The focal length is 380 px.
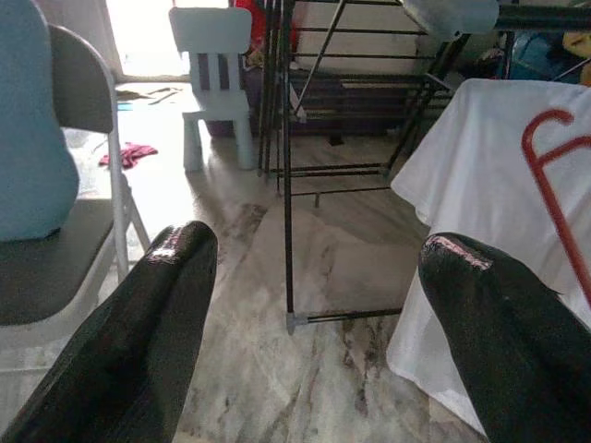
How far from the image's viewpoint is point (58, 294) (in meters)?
0.558

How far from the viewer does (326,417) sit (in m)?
0.806

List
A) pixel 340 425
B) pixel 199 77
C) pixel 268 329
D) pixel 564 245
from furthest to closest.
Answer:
pixel 199 77
pixel 268 329
pixel 340 425
pixel 564 245

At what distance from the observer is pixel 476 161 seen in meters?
0.527

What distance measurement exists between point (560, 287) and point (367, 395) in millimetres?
505

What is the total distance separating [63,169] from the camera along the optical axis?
2.069ft

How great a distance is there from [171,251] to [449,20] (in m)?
0.283

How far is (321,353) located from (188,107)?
105.2 centimetres

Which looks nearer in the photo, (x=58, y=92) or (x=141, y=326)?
(x=141, y=326)

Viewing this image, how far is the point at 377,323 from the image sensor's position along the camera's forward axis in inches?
39.58

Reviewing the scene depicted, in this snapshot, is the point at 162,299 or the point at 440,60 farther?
the point at 440,60

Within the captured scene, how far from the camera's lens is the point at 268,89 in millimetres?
1163

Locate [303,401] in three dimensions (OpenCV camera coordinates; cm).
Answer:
(1.0, 39.7, 82.9)

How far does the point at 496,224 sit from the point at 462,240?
53.1 centimetres

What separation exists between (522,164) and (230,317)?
2.478 feet

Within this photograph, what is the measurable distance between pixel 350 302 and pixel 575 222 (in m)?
0.660

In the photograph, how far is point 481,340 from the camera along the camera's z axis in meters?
0.075

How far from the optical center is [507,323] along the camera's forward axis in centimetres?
6.6

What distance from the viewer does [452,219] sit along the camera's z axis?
57.5 centimetres

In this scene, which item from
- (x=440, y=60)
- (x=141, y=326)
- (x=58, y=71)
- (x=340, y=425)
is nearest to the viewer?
(x=141, y=326)

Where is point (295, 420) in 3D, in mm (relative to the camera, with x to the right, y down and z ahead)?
(-8, 422, 798)

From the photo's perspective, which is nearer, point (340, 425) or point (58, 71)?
point (58, 71)

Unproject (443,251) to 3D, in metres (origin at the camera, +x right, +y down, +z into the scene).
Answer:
(0.035, 0.007, 0.092)
